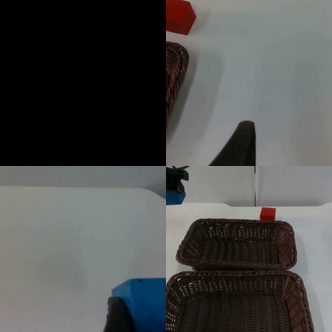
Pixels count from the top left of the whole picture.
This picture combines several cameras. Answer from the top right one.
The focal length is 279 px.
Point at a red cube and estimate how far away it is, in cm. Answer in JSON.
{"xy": [176, 15], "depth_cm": 53.7}
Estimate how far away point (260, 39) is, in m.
0.56
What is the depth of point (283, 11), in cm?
59.1
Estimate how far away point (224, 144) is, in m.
0.46
